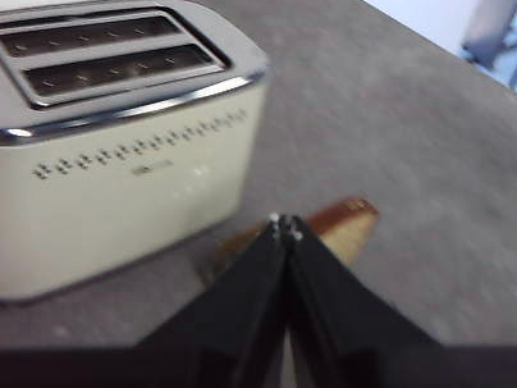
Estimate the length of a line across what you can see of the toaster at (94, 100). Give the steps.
Actual span ≈ 21.9 cm
Endpoints: (78, 4), (123, 263)
Span in pixels = sqrt((123 - 78)^2 + (263 - 4)^2) = 263 px
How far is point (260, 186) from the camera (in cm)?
62.7
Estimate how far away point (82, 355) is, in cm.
5.7
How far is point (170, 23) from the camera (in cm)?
51.2
